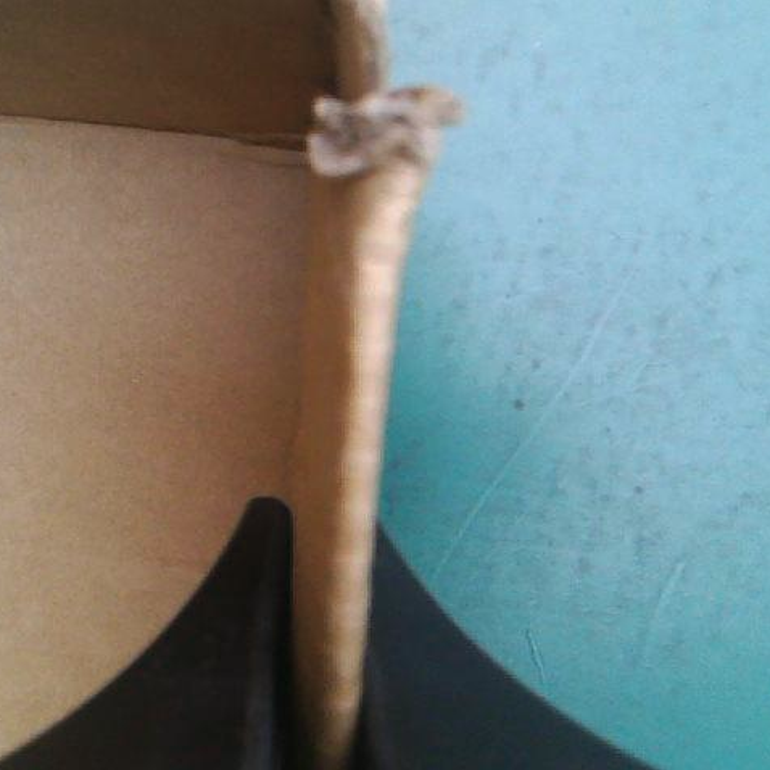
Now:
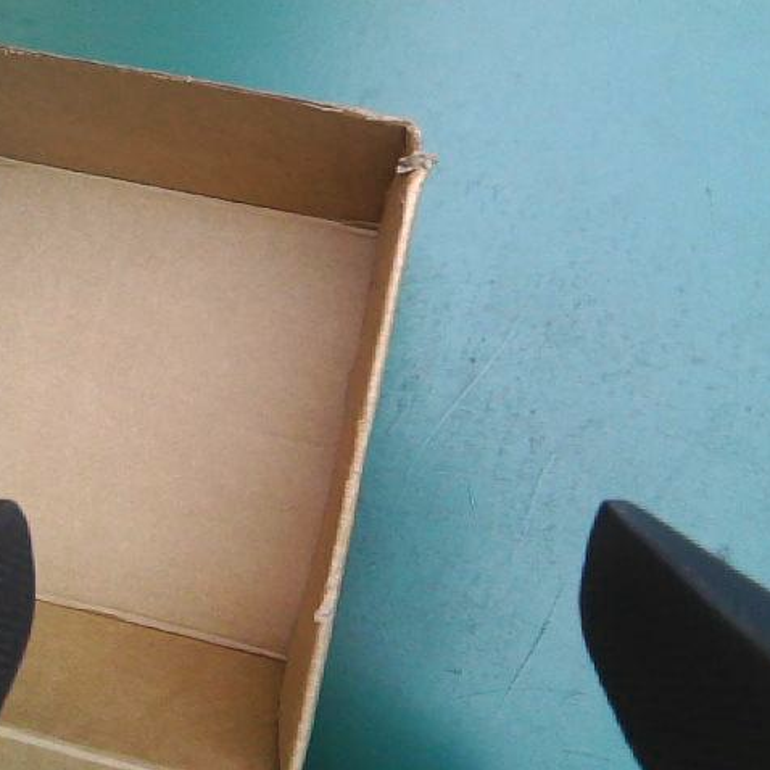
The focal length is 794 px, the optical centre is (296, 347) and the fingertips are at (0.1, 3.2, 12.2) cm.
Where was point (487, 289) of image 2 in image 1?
[537, 265]
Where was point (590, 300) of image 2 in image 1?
[740, 267]
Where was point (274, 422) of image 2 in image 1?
[160, 541]
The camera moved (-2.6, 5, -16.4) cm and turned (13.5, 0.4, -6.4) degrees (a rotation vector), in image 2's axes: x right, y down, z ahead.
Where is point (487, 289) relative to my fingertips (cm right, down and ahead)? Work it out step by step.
Match in image 1: (537, 265)
Lens distortion: small
With the camera's turn undone = (537, 265) rotated by (-13.5, -0.4, 6.4) degrees = (530, 480)
Shift in y = 480 − 289 = 191 px
Pixels from centre = 480 − 347 = 133 px
Depth = (focal length × move down − pixels from centre × move ahead) / shift = (794 × 5 − 133 × (-16.4)) / 191 = (3970 − (-2181.2)) / 191 = 6151.2 / 191 = 32.2 cm
Right of the camera = (x − centre x) × depth / focal length = (487 − 296) × 32.2 / 794 = 7.7 cm
Down from the camera = (y − centre y) × depth / focal length = (289 − 347) × 32.2 / 794 = -2.4 cm
Offset = (right, down, depth) − fingertips = (7.7, -2.4, 32.2) − (0.1, 3.2, 12.2) = (7.6, -5.6, 20.0) cm
Between the fingers? no
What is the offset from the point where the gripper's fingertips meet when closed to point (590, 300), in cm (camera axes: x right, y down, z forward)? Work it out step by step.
Match in image 1: (740, 267)
Lens distortion: small
With the camera's turn undone = (740, 267) rotated by (-13.5, -0.4, 6.4) degrees = (733, 505)
Shift in y = 505 − 300 = 205 px
Pixels from centre = 505 − 347 = 158 px
Depth = (focal length × move down − pixels from centre × move ahead) / shift = (794 × 5 − 158 × (-16.4)) / 205 = (3970 − (-2591.2)) / 205 = 6561.2 / 205 = 32.0 cm
Right of the camera = (x − centre x) × depth / focal length = (590 − 296) × 32.0 / 794 = 11.8 cm
Down from the camera = (y − centre y) × depth / focal length = (300 − 347) × 32.0 / 794 = -1.9 cm
Offset = (right, down, depth) − fingertips = (11.8, -1.9, 32.0) − (0.1, 3.2, 12.2) = (11.7, -5.1, 19.8) cm
Between the fingers? no
